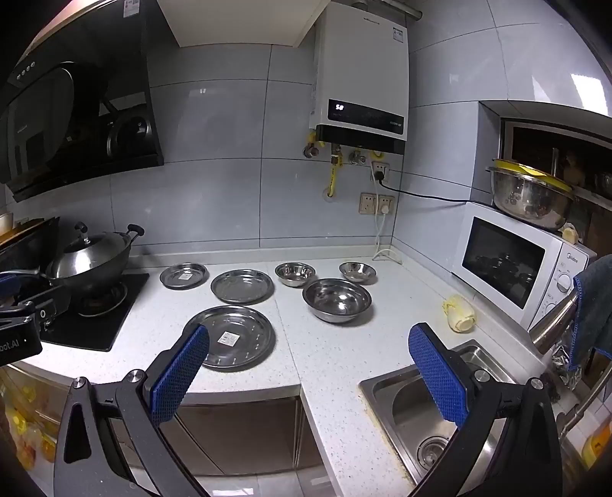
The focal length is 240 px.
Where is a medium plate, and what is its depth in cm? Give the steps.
Pixel: (242, 285)
Edge pixels: (210, 287), (274, 287)
Span in pixels = 274 − 210 = 64 px
True span ≈ 19.3 cm
Depth = focal length × true span ÷ span in pixels = 240 × 19.3 ÷ 64 = 72.4 cm
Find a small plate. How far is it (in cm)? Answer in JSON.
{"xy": [184, 275], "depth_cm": 72.3}
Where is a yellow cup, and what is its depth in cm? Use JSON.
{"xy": [459, 311], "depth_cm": 54.2}
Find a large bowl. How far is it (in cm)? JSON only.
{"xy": [337, 299], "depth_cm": 64.7}
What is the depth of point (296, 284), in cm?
71.1
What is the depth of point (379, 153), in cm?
79.4
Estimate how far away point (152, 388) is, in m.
0.06
